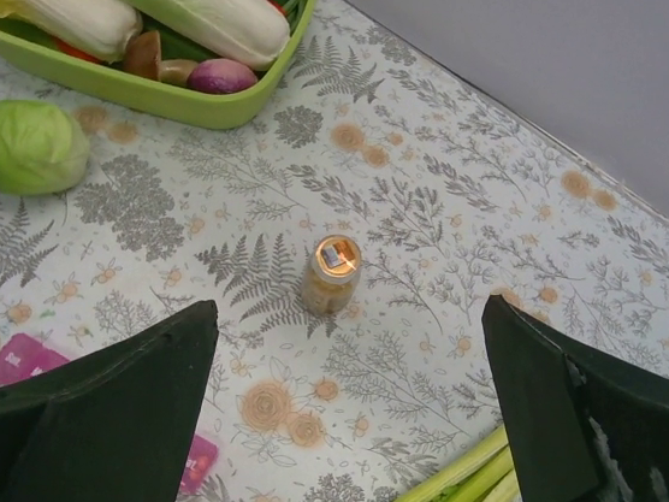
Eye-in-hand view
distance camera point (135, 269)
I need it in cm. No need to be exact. 46cm
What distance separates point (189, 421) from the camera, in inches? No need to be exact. 5in
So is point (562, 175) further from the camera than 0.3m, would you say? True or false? true
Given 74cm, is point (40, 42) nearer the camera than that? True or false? true
